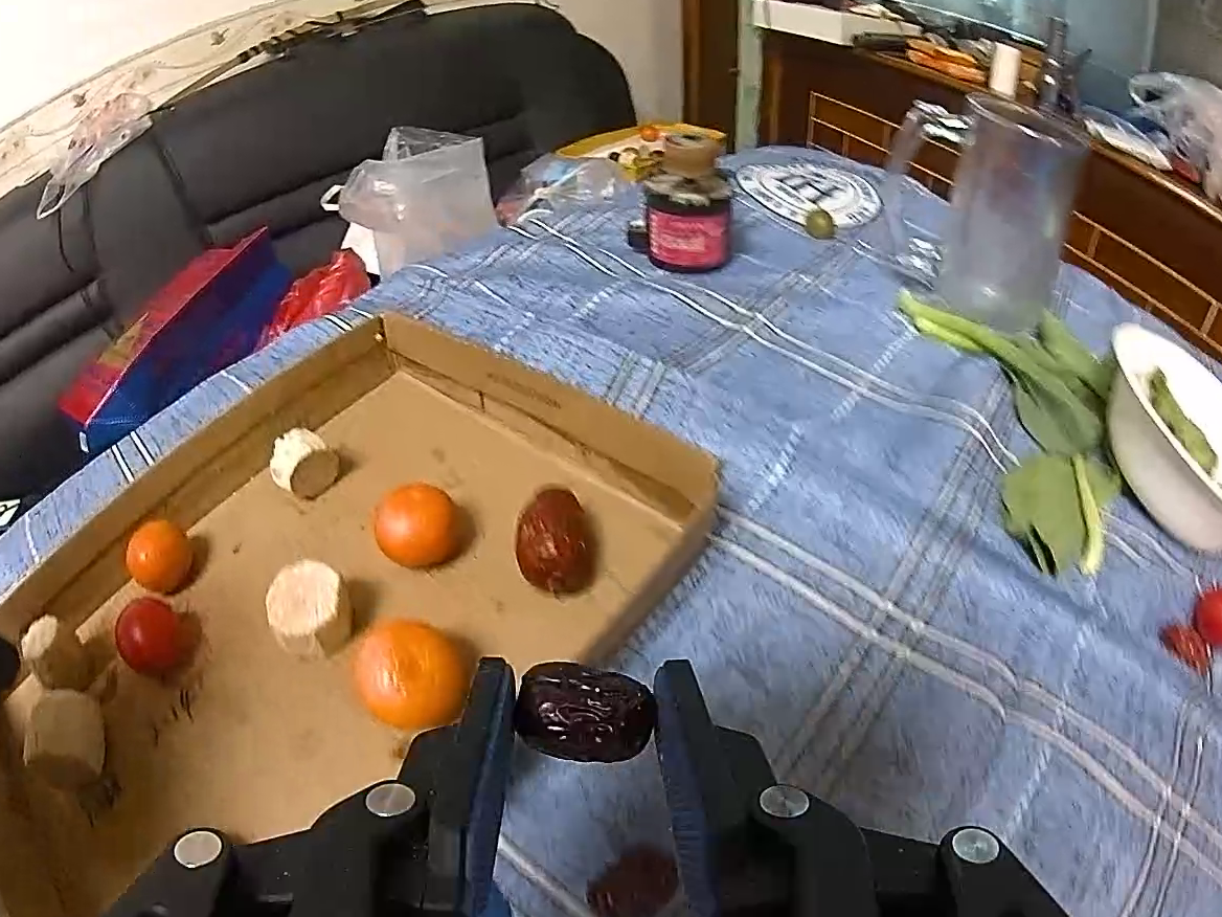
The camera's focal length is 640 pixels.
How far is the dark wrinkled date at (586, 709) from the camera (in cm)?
12.0
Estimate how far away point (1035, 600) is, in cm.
21.7
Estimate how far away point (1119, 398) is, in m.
0.24
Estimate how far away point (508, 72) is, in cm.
100.4
